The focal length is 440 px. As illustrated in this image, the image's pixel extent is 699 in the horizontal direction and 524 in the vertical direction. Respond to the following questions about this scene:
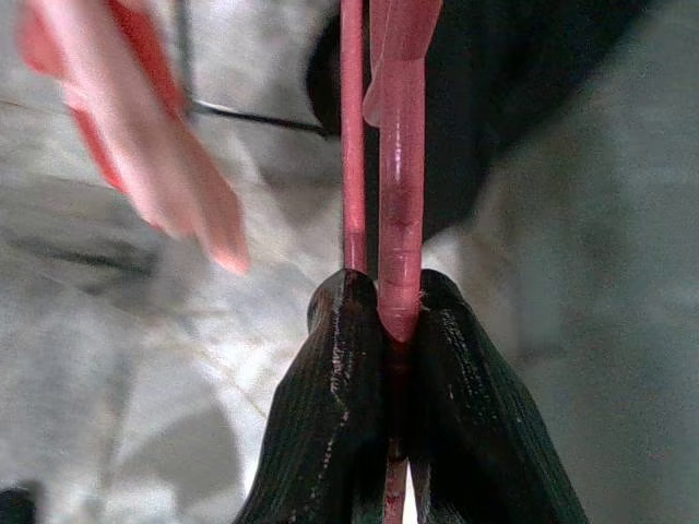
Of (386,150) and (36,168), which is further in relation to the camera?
(36,168)

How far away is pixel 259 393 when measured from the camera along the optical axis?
735 mm

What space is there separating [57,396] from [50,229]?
0.327m

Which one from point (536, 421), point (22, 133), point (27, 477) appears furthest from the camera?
point (22, 133)

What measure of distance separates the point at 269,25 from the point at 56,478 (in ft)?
3.282

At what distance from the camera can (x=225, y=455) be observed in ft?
2.271

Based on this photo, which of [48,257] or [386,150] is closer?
[386,150]

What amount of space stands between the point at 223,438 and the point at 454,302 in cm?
72.6

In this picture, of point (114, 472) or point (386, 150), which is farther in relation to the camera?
point (114, 472)

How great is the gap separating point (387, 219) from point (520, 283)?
796 mm

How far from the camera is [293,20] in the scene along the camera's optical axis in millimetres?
1074

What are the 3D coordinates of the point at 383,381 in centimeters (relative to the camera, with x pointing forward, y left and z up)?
(6.6, -0.5, -1.9)

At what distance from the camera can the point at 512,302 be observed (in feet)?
2.739

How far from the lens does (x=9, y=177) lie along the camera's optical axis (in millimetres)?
841

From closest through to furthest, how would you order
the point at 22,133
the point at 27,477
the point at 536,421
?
the point at 536,421
the point at 27,477
the point at 22,133

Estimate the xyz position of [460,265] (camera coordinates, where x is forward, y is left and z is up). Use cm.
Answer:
(86.3, -21.1, -1.8)

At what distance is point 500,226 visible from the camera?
0.902 meters

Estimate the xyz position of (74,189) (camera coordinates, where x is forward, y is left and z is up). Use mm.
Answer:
(849, 542, 131)

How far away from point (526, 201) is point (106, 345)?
77.2cm

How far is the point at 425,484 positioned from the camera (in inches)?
2.49

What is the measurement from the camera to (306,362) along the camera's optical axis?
63 millimetres

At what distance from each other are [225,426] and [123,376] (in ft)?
0.604

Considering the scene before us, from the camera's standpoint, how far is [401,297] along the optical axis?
7.0 centimetres
